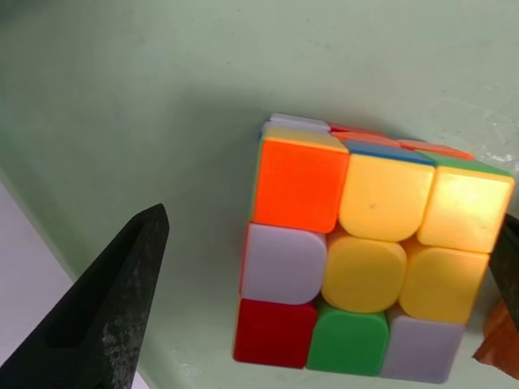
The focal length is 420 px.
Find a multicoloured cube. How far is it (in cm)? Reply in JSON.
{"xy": [378, 207], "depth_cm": 8.9}
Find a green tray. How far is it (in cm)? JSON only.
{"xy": [110, 95], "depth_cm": 13.4}
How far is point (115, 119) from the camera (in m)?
0.136
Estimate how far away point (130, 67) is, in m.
0.131
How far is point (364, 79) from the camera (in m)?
0.134
